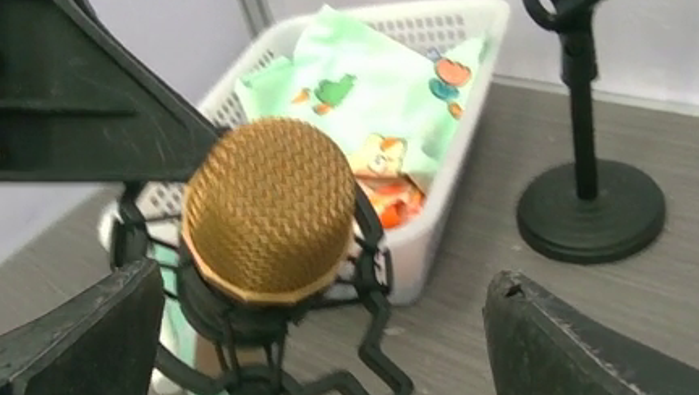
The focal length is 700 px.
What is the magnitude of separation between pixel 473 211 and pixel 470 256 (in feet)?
0.18

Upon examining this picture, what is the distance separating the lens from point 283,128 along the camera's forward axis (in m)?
0.18

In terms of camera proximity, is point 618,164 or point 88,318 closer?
point 88,318

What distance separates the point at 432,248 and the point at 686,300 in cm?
17.7

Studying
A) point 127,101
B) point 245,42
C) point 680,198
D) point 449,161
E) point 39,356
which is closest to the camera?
point 39,356

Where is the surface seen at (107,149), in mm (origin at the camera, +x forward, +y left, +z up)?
(222, 77, 15)

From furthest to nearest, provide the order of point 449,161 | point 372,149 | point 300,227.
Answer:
point 372,149 → point 449,161 → point 300,227

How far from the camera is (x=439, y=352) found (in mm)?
494

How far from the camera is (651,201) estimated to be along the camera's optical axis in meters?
0.53

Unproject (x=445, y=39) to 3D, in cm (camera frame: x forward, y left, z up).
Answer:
(69.6, -9.5, 15.6)

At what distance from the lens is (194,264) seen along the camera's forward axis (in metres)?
0.20

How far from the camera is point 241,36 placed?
3.249ft

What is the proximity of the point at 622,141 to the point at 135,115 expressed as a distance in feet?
1.65

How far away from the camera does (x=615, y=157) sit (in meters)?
0.60

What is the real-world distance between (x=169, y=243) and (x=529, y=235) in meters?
0.37

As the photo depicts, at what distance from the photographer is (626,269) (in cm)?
50.7

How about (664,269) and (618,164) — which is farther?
(618,164)

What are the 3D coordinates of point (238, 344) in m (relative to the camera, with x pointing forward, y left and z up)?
(0.216, 0.034, -0.045)

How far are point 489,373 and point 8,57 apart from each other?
363 millimetres

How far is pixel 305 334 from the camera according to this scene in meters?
0.54

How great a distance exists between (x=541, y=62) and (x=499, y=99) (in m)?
0.06

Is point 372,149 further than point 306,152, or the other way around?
point 372,149

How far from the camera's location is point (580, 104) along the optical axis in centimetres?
49.0
